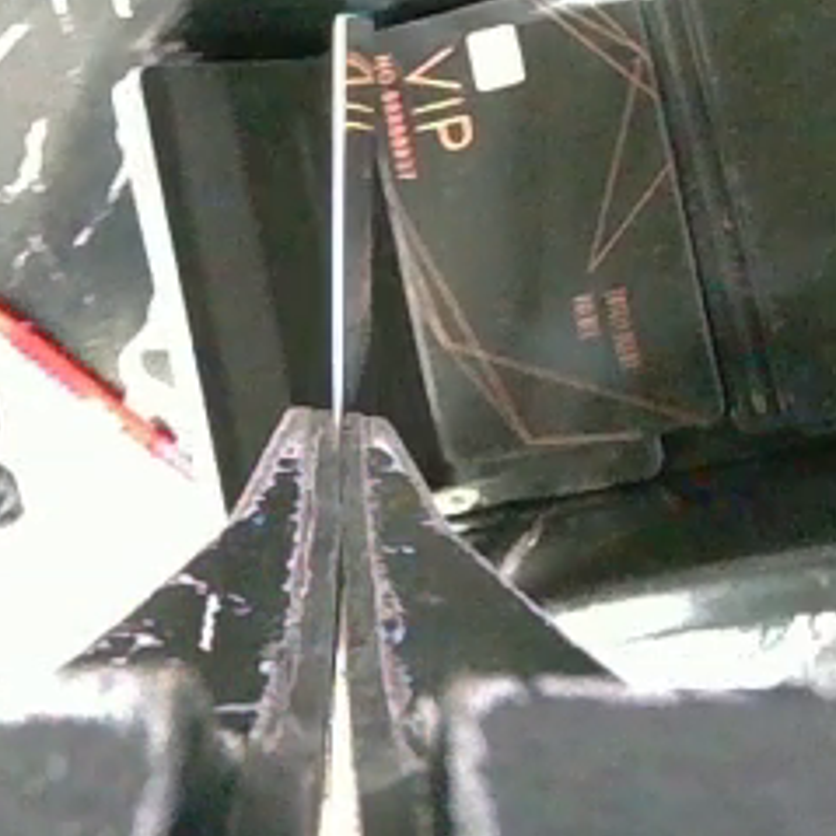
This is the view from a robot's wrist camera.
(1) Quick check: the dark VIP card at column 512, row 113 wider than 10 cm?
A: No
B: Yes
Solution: A: No
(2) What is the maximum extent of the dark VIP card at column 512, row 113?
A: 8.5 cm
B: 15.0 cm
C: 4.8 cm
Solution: A: 8.5 cm
